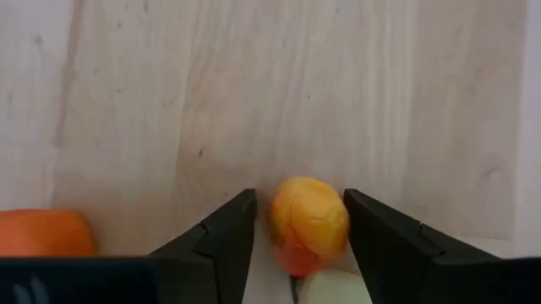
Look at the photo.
1. what is distance of point (x=499, y=219) to the camera
(A) 11.2 cm (B) 22.2 cm (C) 15.8 cm (D) 8.0 cm
A
2. Report the depth value at point (x=85, y=250).
(A) 2.2 cm (B) 9.9 cm (C) 4.6 cm (D) 21.2 cm
B
3. Looking at this photo, what's the depth of point (x=481, y=46)?
(A) 2.9 cm (B) 5.8 cm (C) 11.5 cm (D) 1.5 cm
C
